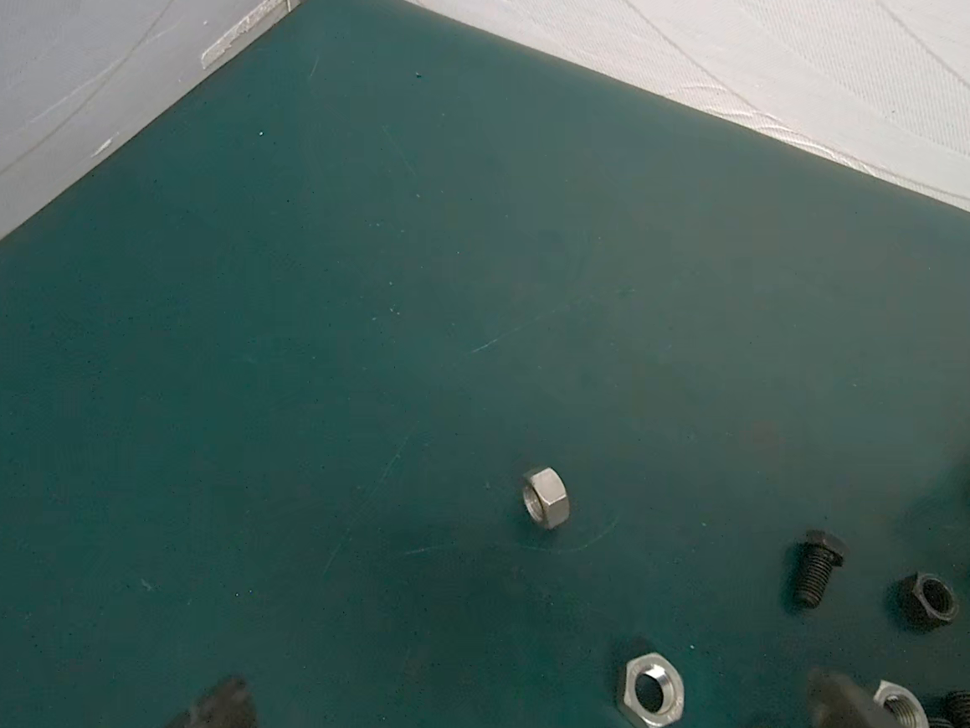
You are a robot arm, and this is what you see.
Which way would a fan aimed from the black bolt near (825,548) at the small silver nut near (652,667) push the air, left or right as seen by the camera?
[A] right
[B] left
B
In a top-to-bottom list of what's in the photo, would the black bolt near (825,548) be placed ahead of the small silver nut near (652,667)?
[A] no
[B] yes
B
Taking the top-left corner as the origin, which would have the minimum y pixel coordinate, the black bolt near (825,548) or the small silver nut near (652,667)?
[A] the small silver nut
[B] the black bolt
B
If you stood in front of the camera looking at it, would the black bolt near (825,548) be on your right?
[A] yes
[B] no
B
